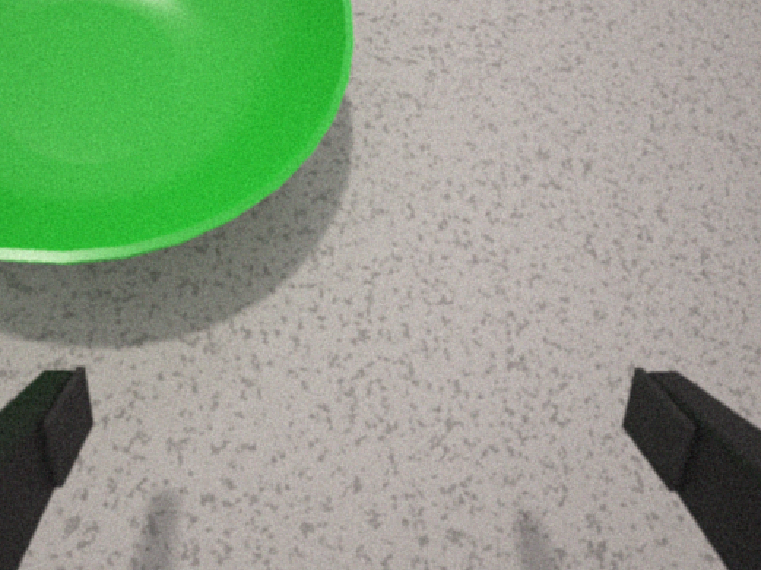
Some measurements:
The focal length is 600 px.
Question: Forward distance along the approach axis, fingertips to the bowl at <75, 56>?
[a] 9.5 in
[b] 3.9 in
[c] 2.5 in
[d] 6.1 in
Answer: [d]

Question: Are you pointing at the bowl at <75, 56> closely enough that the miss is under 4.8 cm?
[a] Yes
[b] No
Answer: [b]

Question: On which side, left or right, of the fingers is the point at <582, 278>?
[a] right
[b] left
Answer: [a]

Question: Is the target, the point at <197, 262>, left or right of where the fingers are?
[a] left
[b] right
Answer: [a]

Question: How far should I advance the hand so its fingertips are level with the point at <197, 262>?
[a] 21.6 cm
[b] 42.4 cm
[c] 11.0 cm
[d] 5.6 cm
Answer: [c]

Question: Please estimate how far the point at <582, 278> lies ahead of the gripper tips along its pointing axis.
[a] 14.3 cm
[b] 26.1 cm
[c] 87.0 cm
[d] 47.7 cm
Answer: [a]

